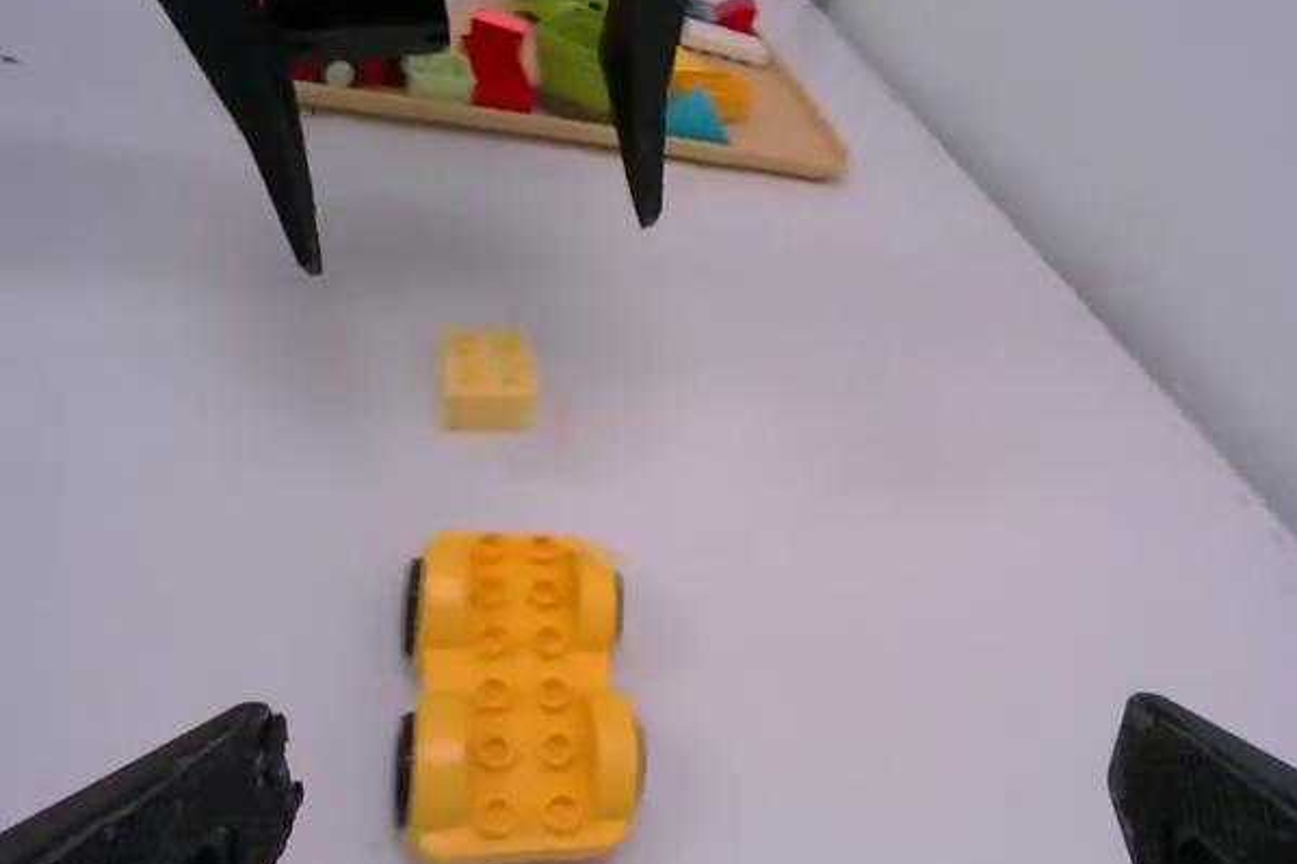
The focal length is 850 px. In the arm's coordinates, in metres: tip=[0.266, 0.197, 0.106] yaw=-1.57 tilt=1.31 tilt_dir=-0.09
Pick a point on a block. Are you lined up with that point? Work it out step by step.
Block: pixel (488, 382)
Going straight down, the gripper lands: below the image
Offset right in the image: about -0.041 m
Offset up in the image: about 0.194 m
Image right, in the arm's axes = (cos(yaw), sin(yaw)) = (cos(-1.57), sin(-1.57)) = (0.001, -1.000)
Image up, in the arm's axes = (-sin(yaw), cos(yaw)) = (1.000, 0.001)
Move = offset right * image right + offset up * image up = -0.041 * (0.001, -1.000) + 0.194 * (1.000, 0.001) = (0.194, 0.041) m
Target = tip + move = (0.266, 0.197) + (0.194, 0.041) = (0.460, 0.238) m
Length of the move = sqrt(0.194^2 + 0.041^2) = 0.198 m
Lined up (within 0.02 m)? 0.198 >= 0.02, so no
